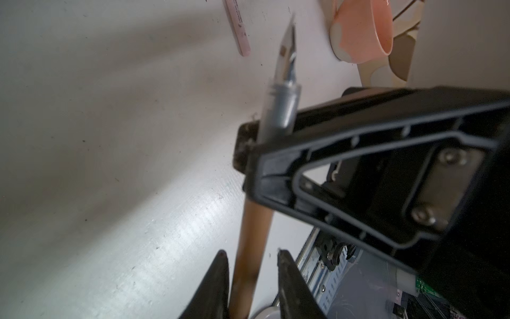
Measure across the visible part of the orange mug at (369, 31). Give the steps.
Physical size ≈ 12.2 cm
Edges: (329, 31), (392, 31)
Size in pixels = 392 - 329 = 63 px
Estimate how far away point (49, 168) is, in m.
0.109
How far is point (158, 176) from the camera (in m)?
0.148
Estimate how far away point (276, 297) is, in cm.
23.3
